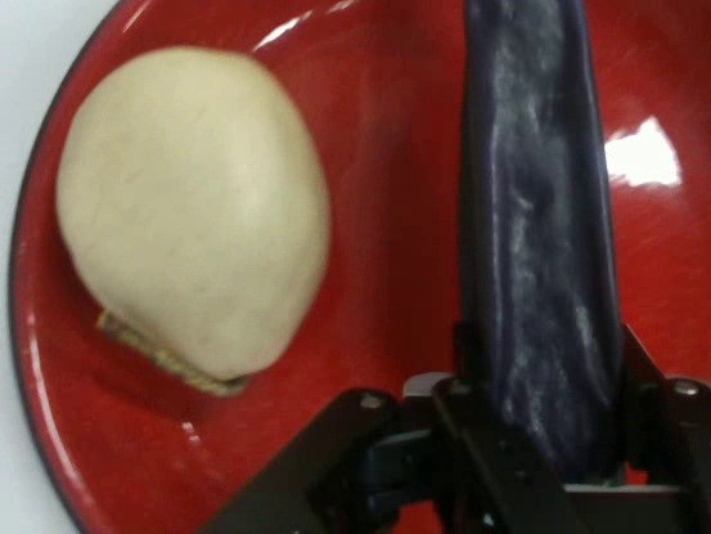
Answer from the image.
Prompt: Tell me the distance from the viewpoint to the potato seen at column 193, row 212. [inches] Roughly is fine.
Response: Roughly 7 inches.

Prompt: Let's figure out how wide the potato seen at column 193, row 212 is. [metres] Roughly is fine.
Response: About 0.07 metres.

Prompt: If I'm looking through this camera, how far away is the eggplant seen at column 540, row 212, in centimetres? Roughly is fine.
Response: Its depth is about 16 centimetres.

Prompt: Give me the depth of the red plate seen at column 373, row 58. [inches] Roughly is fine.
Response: 10 inches.

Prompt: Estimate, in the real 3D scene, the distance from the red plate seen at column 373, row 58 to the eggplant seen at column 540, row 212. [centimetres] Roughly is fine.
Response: My estimate is 11 centimetres.

